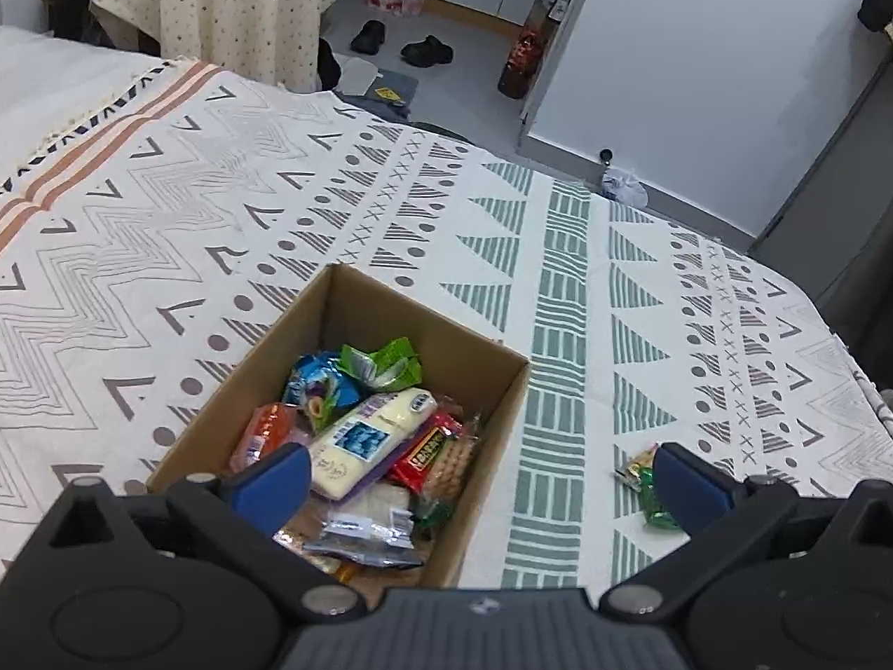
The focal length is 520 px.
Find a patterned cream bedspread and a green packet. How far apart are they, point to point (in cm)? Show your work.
Patterned cream bedspread: at (106, 283), depth ≈ 37.7 cm
Green packet: at (390, 368), depth ≈ 34.7 cm
Gap across the image ≈ 28.3 cm
Depth gap = 37.7 − 34.7 = 3.0 cm
Distance = √(gap across the image² + depth gap²) = √(28.3² + 3.0²) = 28.5 cm
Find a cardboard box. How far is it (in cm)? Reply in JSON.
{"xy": [343, 305], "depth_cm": 35.6}
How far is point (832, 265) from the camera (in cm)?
125.4
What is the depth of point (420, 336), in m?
0.353
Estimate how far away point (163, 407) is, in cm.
32.8
